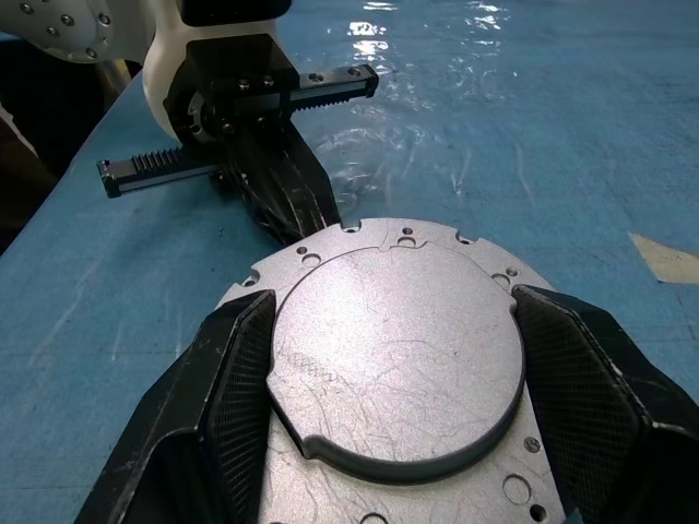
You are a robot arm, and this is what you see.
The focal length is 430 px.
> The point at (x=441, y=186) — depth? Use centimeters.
Depth: 21.6 centimeters.
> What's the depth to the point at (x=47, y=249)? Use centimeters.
I'd estimate 18.9 centimeters.
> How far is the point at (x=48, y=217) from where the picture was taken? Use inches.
I'd say 8.1 inches.
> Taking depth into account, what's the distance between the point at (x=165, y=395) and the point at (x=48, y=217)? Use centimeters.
I'd say 18.8 centimeters.
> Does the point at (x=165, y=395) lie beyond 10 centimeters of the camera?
no
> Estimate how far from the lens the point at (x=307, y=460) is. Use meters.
Roughly 0.074 meters.
